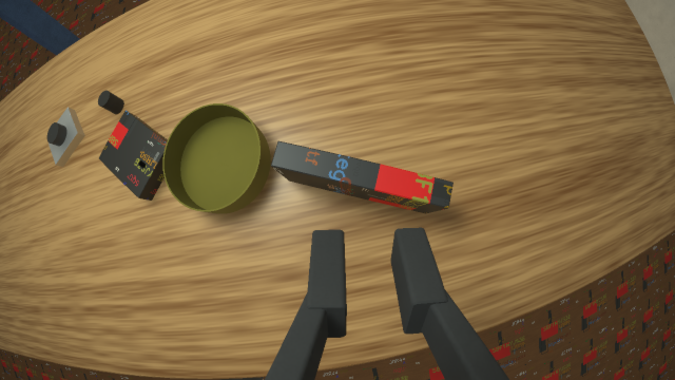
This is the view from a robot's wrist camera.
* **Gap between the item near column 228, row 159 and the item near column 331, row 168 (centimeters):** 2.2 cm
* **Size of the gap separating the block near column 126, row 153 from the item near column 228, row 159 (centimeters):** 0.5 cm
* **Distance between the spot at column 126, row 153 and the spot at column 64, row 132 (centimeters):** 14.7 cm
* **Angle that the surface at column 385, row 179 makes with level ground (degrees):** 0°
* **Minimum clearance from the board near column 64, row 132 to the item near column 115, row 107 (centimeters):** 5.9 cm
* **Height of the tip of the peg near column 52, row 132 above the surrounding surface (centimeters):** 1.7 cm
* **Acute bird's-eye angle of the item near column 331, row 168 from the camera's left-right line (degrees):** 14°
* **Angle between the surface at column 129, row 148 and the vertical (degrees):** 90°
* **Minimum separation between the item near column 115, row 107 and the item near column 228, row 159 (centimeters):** 12.4 cm
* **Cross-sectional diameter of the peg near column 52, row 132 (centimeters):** 3.0 cm
